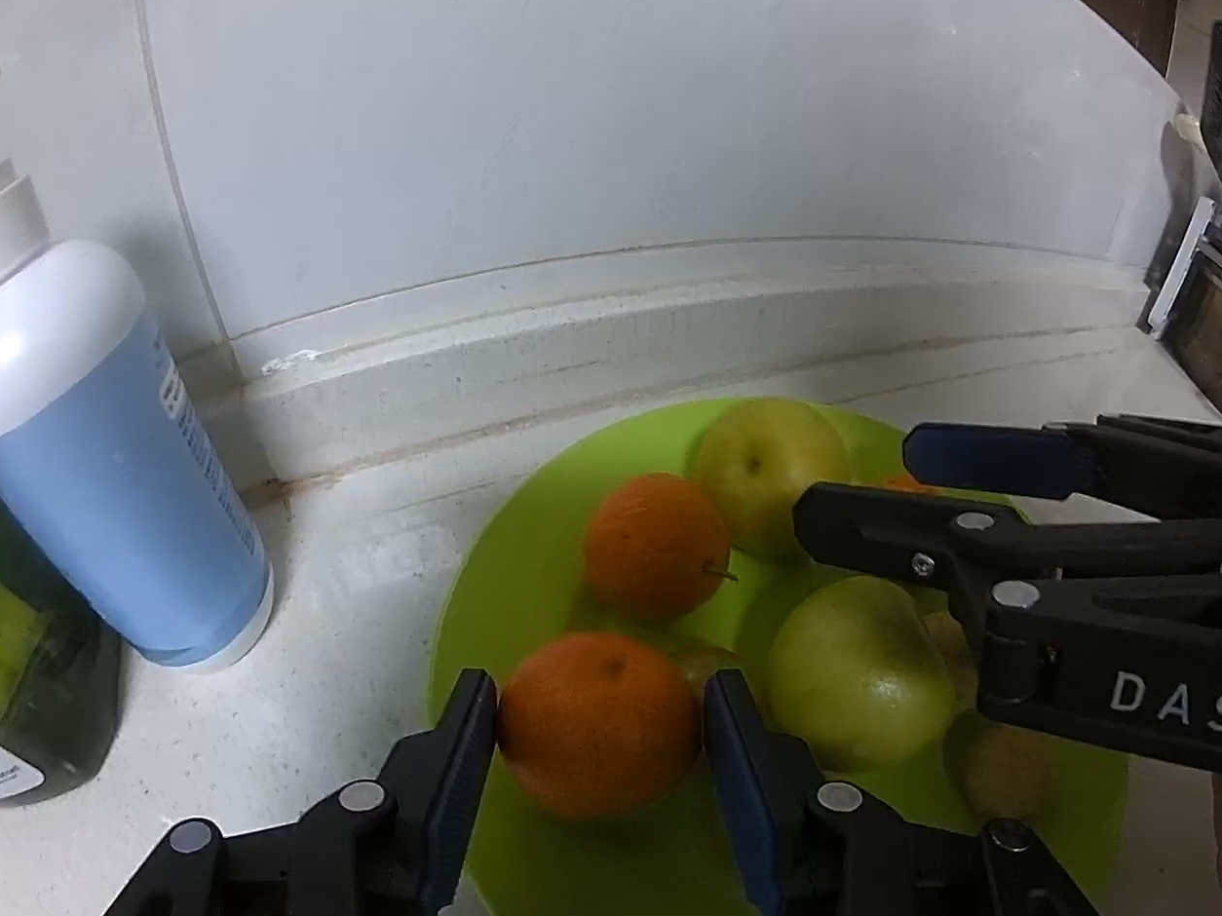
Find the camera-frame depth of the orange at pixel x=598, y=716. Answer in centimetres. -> Maybe 10.0 centimetres.
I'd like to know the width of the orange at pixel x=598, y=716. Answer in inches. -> About 1.5 inches across.
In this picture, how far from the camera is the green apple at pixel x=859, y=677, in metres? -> Close to 0.122 metres.
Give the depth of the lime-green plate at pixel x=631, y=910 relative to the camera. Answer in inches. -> Depth: 4.6 inches.
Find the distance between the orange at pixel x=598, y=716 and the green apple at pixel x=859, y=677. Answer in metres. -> Close to 0.062 metres.
